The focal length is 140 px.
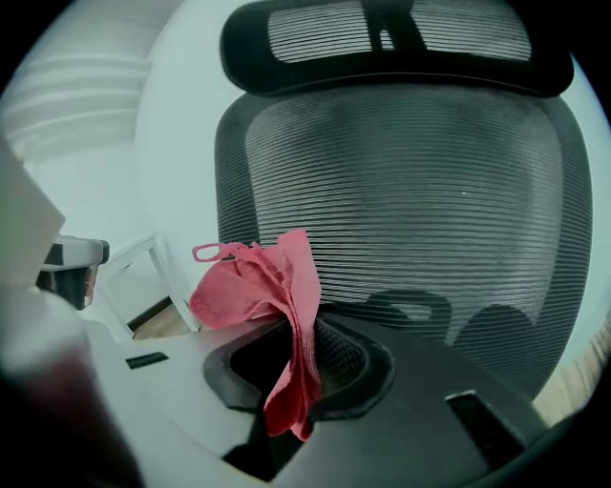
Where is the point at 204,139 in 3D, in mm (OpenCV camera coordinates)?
(-280, -284, 303)

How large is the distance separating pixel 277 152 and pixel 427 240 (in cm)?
17.2

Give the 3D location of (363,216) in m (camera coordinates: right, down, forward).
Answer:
(0.048, -0.021, 0.115)

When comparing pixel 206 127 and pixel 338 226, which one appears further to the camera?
pixel 206 127

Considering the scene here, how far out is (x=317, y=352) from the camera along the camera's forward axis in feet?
0.285

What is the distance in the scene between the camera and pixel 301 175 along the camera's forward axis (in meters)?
0.138

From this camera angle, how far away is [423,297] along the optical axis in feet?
0.297

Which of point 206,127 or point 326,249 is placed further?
point 206,127

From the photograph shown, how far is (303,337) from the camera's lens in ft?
0.284

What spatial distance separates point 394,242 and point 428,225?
0.098ft

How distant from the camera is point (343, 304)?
12.2 centimetres

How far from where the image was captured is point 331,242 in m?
0.128

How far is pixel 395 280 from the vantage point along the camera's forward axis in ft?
0.339

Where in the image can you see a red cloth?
(263,286)

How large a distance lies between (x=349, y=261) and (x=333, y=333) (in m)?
0.064

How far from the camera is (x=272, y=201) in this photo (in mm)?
156

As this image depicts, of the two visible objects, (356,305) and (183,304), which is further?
(183,304)

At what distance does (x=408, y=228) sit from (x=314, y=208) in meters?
0.083
